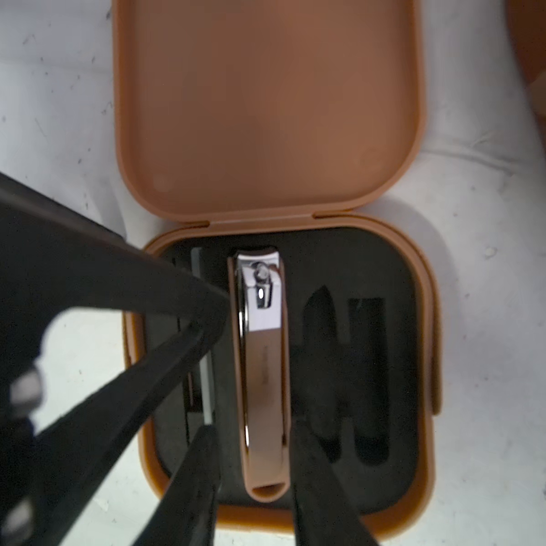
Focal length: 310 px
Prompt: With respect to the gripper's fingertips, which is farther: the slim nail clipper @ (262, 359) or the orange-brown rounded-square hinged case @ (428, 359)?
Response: orange-brown rounded-square hinged case

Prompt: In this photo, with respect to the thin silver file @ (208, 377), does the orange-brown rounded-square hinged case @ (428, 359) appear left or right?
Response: right

